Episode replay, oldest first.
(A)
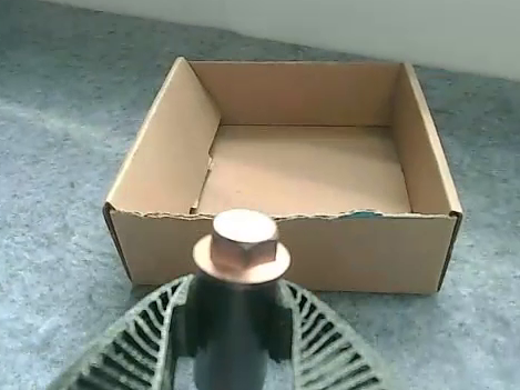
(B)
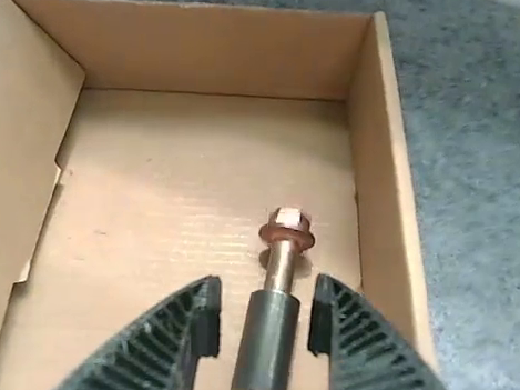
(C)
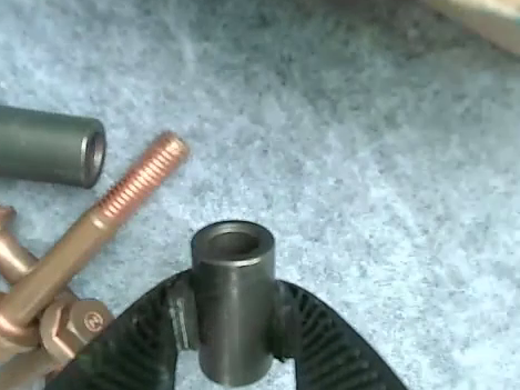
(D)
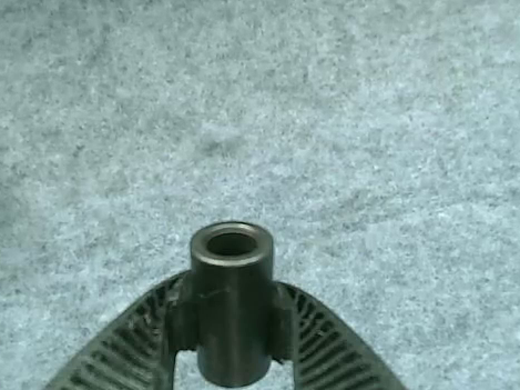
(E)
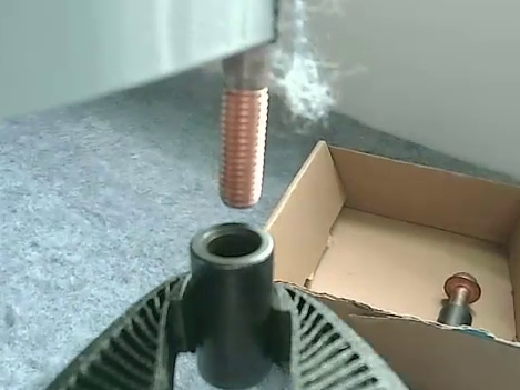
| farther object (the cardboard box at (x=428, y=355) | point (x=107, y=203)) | point (x=107, y=203) |
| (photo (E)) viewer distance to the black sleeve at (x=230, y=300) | 0.104m |
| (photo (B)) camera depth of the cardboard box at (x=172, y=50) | 0.214m |
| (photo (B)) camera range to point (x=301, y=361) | 0.173m |
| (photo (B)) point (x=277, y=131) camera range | 0.227m |
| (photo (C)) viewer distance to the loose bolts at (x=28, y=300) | 0.130m |
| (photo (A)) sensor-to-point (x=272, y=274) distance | 0.105m |
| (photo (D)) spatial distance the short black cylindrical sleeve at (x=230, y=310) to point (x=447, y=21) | 0.148m |
